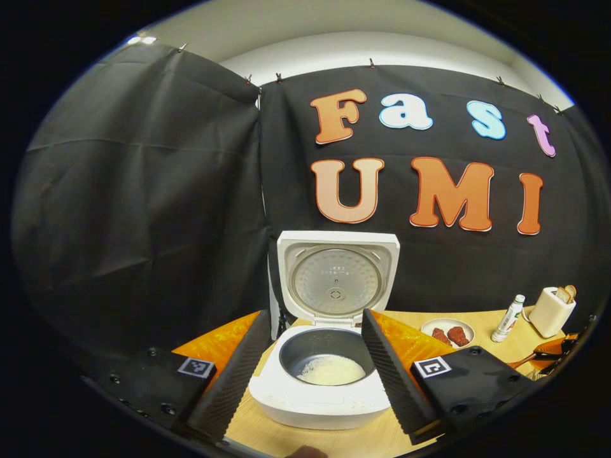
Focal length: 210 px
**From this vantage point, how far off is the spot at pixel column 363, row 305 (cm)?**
41.0

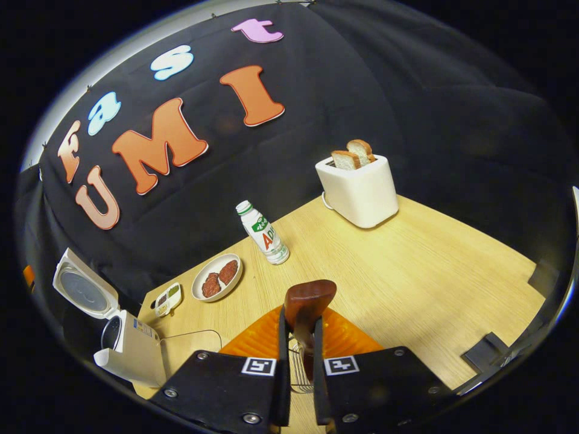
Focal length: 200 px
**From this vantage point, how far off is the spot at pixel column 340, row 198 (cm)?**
40.8

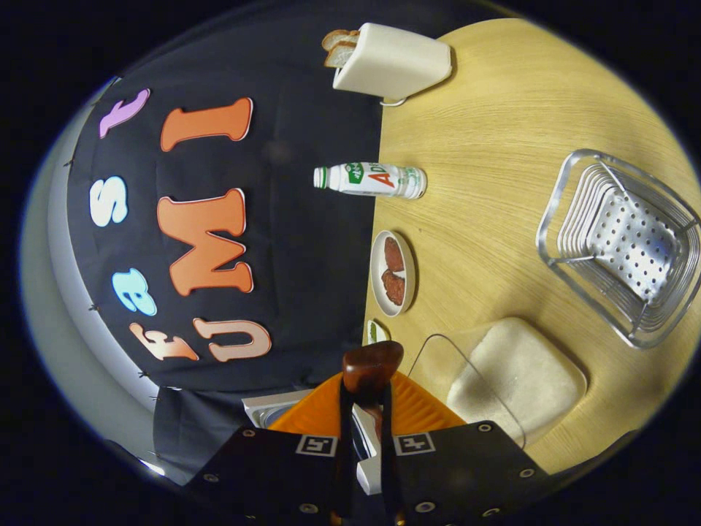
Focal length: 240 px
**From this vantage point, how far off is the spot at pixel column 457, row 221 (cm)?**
28.7

